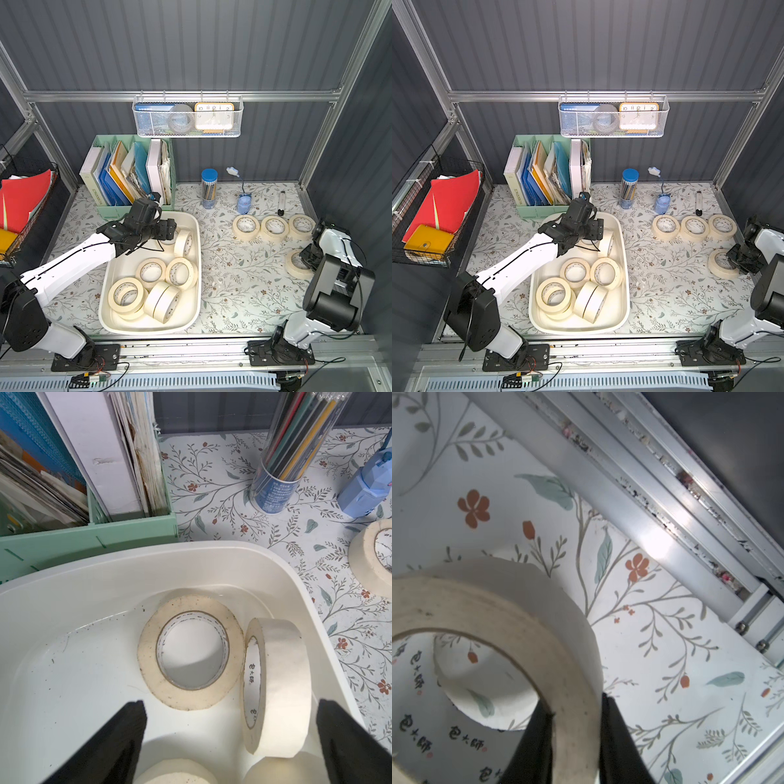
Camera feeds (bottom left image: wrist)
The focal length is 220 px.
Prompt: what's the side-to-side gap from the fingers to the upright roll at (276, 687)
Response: right: 1.5 inches

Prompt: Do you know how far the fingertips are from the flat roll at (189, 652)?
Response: 7.4 inches

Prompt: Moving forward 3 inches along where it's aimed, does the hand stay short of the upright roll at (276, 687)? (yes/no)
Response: no

